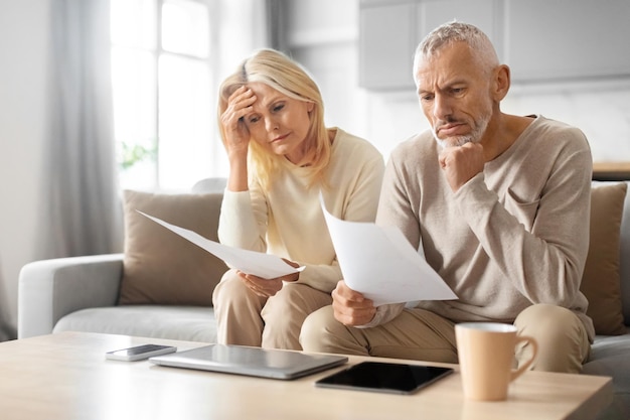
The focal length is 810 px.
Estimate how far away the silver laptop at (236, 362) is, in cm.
134.1
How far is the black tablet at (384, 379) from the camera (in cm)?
120.9
